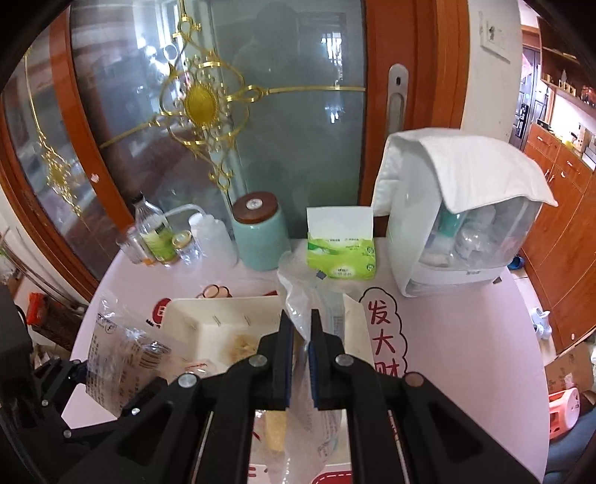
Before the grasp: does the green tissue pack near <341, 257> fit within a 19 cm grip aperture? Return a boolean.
True
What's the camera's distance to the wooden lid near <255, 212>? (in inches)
Approximately 15.3 in
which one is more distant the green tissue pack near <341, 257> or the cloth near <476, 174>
The green tissue pack
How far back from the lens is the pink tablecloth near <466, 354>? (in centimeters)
Approximately 30.2 cm
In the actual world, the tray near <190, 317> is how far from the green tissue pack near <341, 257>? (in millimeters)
Approximately 292 mm
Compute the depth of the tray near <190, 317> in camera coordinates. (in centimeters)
Approximately 36.6 cm
